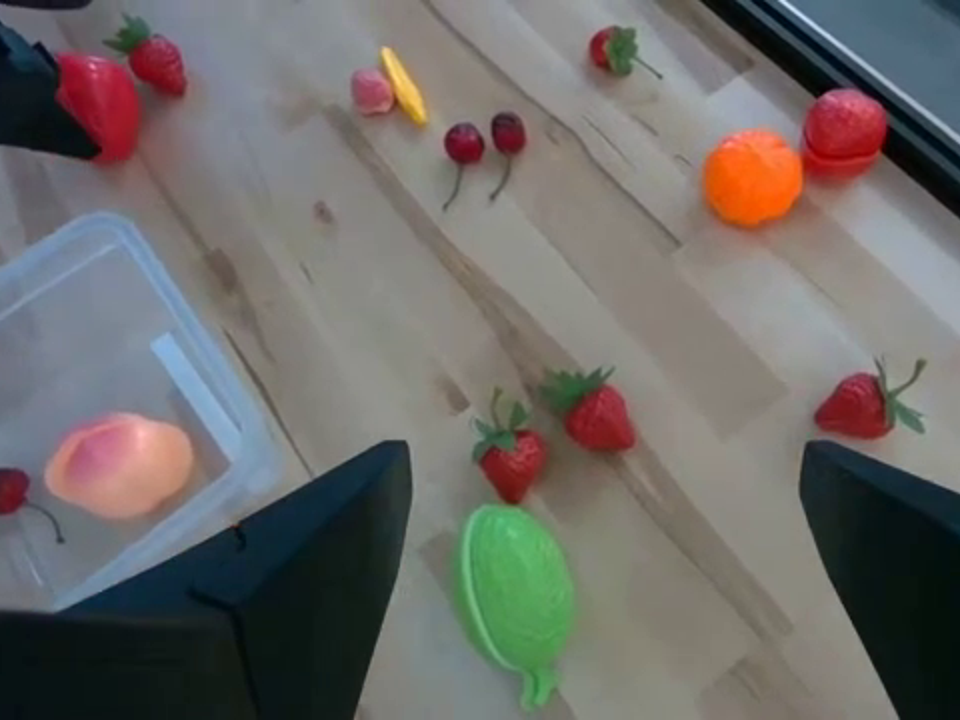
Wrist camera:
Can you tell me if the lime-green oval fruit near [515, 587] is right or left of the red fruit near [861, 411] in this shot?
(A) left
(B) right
A
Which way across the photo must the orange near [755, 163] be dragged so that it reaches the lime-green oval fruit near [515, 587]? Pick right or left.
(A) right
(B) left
B
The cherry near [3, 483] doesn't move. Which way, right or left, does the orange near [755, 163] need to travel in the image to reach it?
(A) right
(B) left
B
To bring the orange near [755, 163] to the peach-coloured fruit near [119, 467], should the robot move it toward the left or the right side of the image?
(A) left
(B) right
A
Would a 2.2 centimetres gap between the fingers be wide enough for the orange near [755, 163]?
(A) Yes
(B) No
B
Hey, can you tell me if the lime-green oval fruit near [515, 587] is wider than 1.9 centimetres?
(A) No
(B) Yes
B
